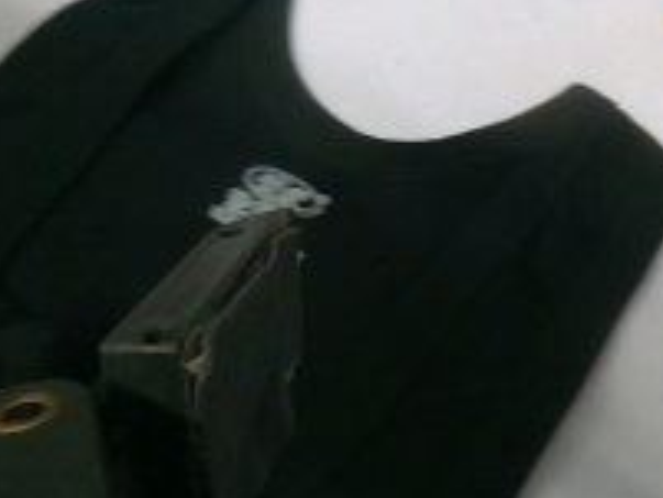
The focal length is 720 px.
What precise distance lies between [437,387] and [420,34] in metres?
0.123

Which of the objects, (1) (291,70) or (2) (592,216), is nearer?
(2) (592,216)

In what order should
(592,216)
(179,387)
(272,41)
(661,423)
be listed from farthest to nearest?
1. (272,41)
2. (592,216)
3. (661,423)
4. (179,387)

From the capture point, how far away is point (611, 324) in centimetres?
17.6

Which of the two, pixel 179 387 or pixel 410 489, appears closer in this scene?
pixel 179 387

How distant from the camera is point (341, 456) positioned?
0.172 meters

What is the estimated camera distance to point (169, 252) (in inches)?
8.18

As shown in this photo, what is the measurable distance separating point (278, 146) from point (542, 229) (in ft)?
0.271

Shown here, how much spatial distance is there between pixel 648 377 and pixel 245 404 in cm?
12.8

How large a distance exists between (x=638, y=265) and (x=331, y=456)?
92mm

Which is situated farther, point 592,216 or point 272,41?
point 272,41

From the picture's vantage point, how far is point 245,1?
0.246 meters

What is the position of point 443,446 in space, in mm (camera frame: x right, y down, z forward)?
(27, 47, 168)

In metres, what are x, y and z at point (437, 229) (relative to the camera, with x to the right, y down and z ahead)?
(0.029, -0.005, 0.196)

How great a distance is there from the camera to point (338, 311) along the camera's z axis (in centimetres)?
19.0

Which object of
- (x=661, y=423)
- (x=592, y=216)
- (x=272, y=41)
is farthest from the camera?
(x=272, y=41)

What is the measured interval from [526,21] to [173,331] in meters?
0.198

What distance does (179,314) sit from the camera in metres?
0.076

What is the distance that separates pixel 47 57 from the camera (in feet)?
0.809

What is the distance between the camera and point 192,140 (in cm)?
22.5

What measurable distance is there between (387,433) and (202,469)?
0.107 m

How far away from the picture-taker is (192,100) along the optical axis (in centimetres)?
23.2

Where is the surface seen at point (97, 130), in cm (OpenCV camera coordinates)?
(-6.9, -3.6, 23.1)
